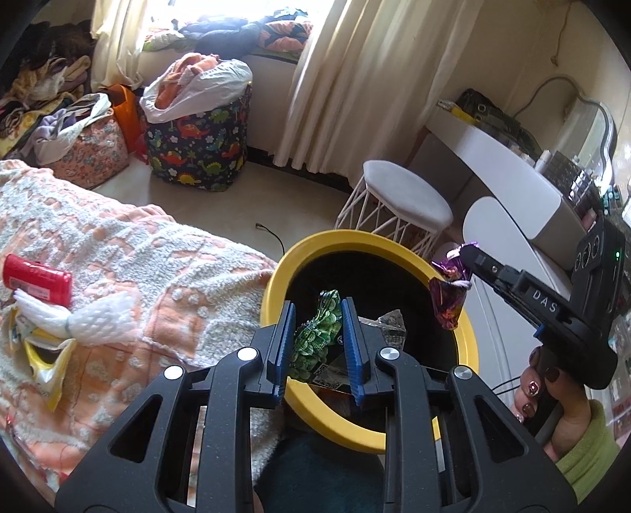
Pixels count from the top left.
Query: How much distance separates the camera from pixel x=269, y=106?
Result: 107.3 cm
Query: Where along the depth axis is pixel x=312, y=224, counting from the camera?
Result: 114.1 cm
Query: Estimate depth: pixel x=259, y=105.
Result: 107.1 cm
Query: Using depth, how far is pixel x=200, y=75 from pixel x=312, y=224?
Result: 83.0 cm
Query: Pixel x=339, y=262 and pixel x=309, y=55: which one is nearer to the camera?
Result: Pixel x=339, y=262
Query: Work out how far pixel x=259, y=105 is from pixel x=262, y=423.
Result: 130.0 cm
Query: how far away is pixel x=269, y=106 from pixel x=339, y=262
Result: 110.6 cm
